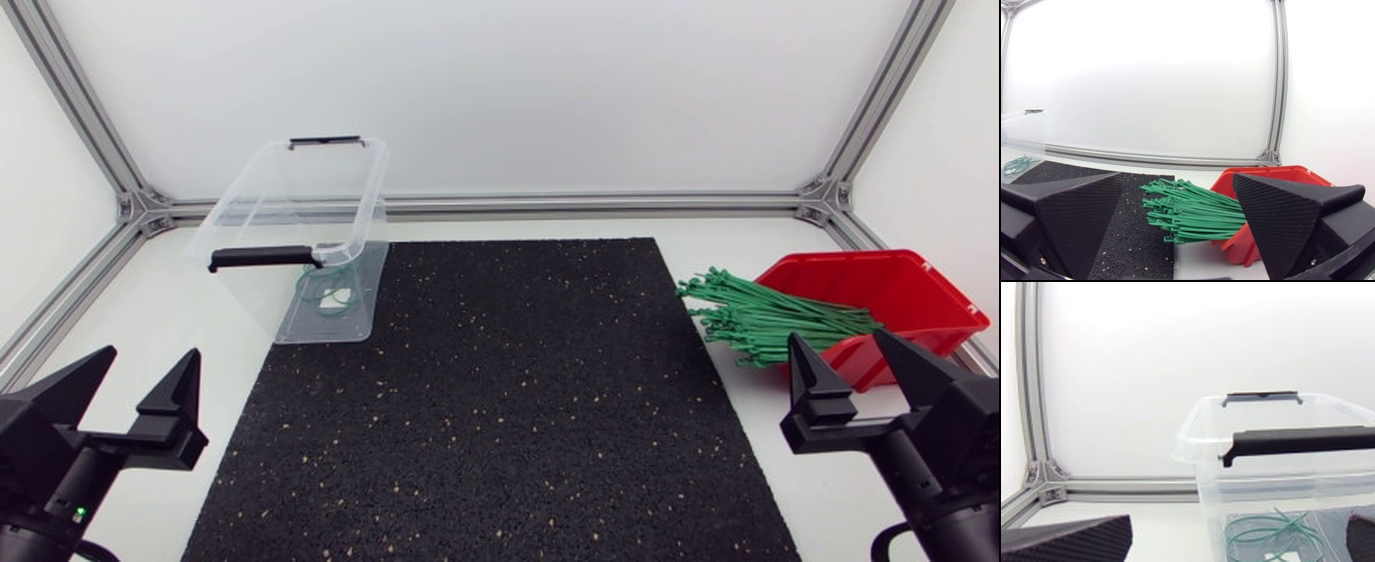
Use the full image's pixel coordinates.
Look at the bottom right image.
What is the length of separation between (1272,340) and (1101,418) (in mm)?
354

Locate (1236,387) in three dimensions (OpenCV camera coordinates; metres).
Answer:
(0.087, -0.063, 0.612)

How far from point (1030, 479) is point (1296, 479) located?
0.554 meters

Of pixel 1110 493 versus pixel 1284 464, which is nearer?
pixel 1284 464

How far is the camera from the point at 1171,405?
0.632 metres

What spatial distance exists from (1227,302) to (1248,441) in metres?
0.430

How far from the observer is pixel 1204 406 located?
0.454 metres

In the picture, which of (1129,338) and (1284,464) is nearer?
(1284,464)

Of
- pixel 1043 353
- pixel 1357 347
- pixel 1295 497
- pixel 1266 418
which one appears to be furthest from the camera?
pixel 1043 353

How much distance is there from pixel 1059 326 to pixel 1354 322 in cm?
56.8

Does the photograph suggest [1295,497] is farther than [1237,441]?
Yes

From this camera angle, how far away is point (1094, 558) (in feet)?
0.274

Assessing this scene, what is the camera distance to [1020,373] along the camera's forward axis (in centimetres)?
60.5

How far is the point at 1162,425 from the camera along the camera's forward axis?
2.103 feet

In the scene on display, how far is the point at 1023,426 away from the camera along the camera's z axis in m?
0.624

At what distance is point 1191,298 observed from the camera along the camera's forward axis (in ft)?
1.948

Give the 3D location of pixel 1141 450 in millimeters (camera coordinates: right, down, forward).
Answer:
(-91, 55, 655)

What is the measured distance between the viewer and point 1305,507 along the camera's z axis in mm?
247

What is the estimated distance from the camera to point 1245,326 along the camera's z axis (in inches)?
23.25

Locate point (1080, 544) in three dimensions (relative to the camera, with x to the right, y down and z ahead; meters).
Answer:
(-0.027, 0.029, 0.078)

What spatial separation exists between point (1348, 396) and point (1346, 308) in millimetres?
166

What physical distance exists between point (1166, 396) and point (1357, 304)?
39.7cm

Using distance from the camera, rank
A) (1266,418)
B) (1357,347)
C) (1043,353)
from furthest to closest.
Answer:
(1043,353)
(1357,347)
(1266,418)
